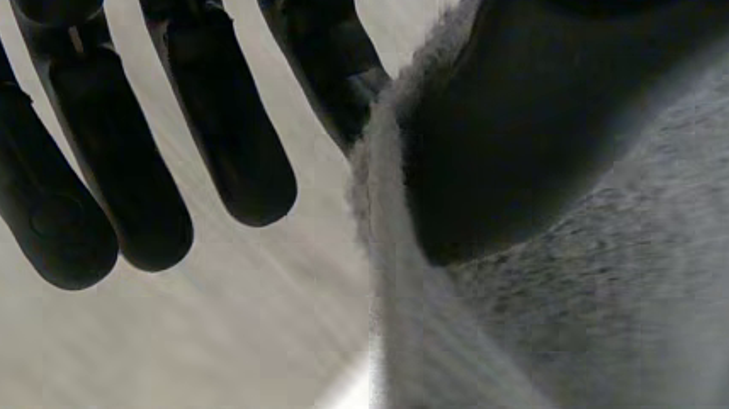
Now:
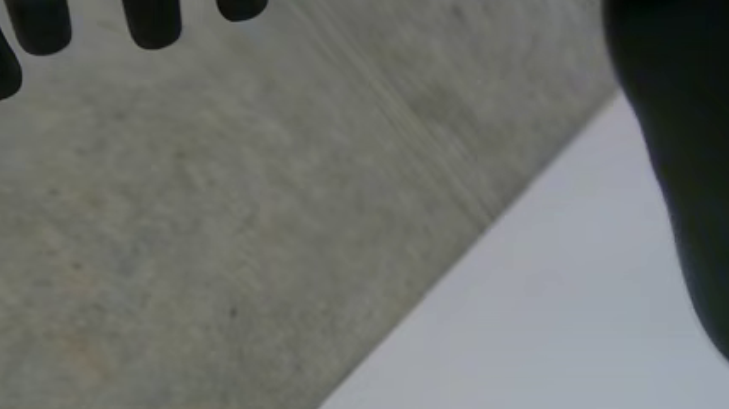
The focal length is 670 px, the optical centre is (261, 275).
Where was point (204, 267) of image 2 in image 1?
[139, 408]
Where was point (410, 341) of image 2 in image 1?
out of view
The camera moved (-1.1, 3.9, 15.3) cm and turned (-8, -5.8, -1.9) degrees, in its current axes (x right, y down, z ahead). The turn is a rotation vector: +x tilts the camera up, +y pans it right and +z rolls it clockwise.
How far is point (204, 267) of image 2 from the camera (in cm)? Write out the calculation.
Same point in image 1: (139, 408)
Lens distortion: small
With the camera's turn undone = (139, 408) rotated by (8, 5.8, 1.9) degrees = (207, 309)
Parallax in y = 309 − 267 = 42 px
Pixels from centre = 309 − 275 = 34 px
Depth = (focal length × move down − pixels from centre × move ahead) ÷ parallax = (670 × 3.9 − 34 × 15.3) ÷ 42 = (2613 − 520.2) ÷ 42 = 2092.8 ÷ 42 = 49.8 cm
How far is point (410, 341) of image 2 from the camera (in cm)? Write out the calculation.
Same point in image 1: out of view, so can't triangulate
Estimated depth ≈ 49.2 cm
